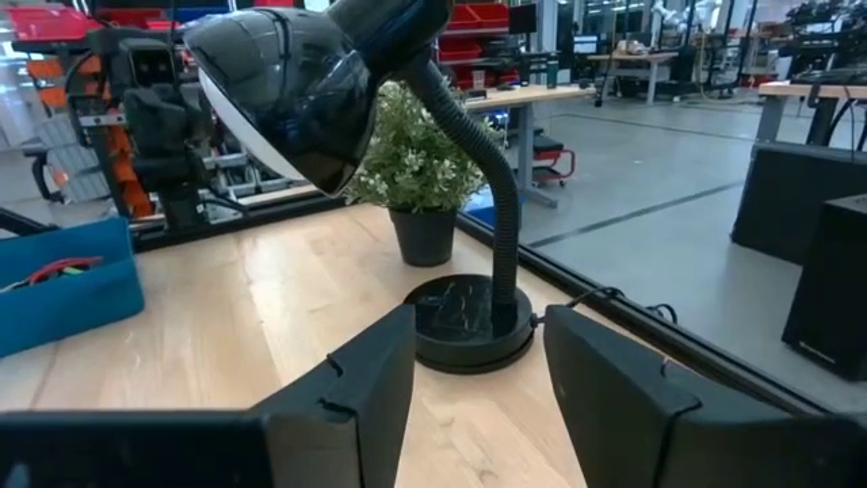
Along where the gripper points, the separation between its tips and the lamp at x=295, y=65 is 17.4 cm.
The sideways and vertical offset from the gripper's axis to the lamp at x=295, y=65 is 9.1 cm left and 6.5 cm up.
